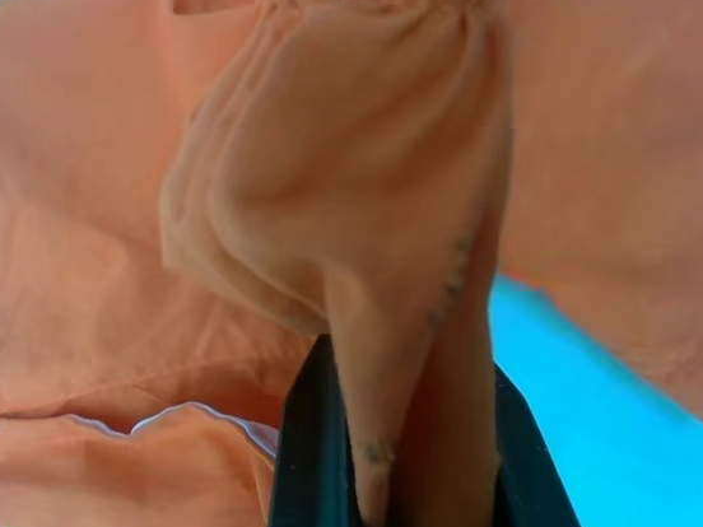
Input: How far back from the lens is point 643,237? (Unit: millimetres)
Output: Roughly 130 millimetres
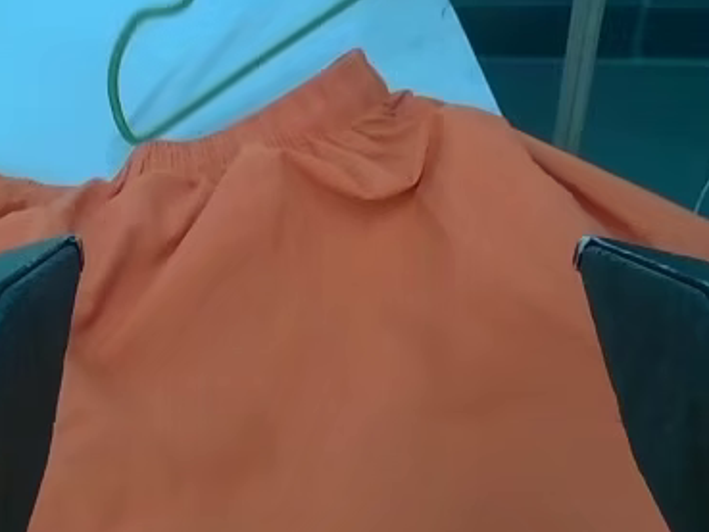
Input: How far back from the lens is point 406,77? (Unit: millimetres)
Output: Roughly 360 millimetres
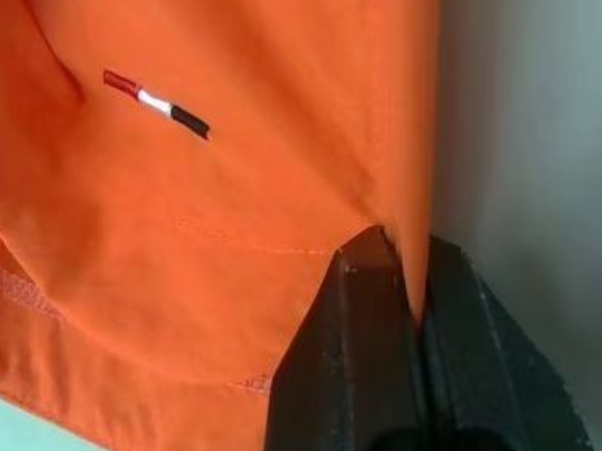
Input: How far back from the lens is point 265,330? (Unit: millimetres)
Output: Roughly 116 millimetres
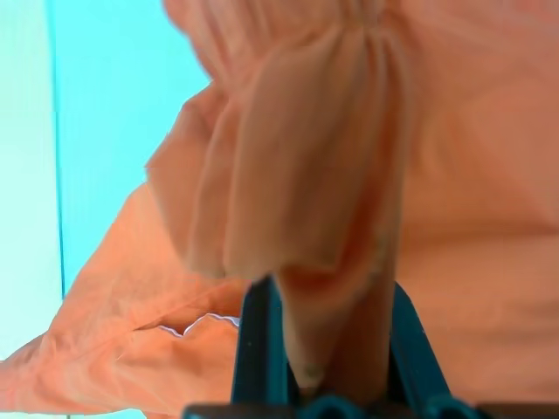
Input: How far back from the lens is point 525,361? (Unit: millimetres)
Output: Roughly 168 millimetres
